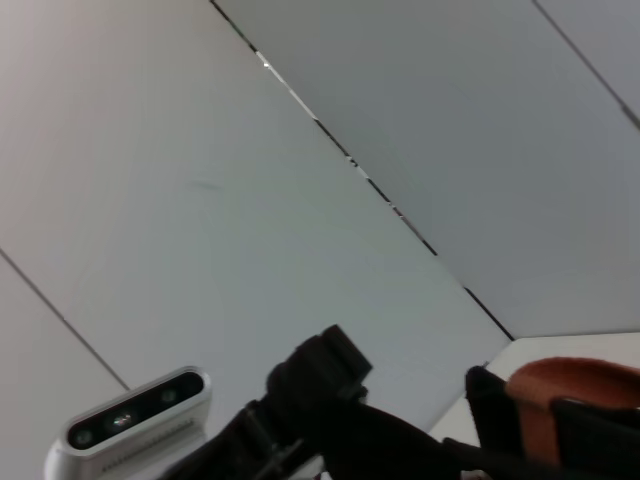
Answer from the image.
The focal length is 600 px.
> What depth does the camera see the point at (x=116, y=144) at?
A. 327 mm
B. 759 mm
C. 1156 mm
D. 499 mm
B. 759 mm
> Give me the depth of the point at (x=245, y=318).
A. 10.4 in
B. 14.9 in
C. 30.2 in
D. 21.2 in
C. 30.2 in
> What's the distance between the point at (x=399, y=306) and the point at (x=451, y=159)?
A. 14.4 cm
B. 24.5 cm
B. 24.5 cm
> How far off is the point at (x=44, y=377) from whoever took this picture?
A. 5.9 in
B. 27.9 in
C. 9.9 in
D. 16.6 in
B. 27.9 in
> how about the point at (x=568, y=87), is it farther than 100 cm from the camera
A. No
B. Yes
A. No
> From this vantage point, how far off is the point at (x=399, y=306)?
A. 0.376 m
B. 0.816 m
B. 0.816 m
